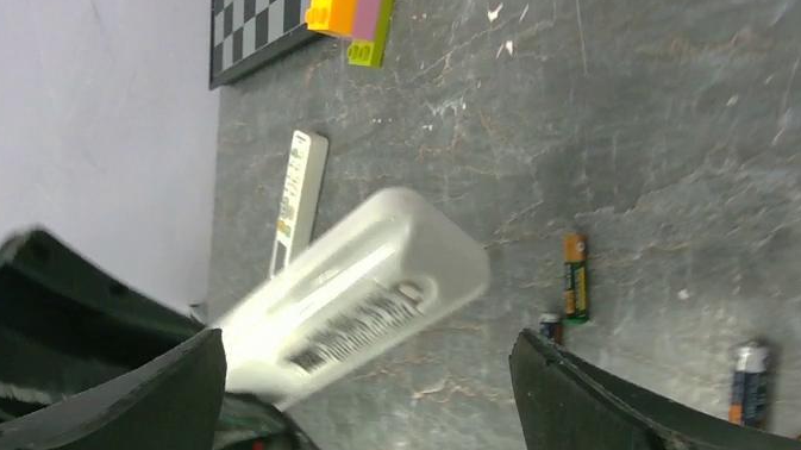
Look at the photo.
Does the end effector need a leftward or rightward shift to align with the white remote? left
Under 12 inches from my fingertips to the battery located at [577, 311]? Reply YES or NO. YES
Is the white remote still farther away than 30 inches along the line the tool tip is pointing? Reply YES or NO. NO
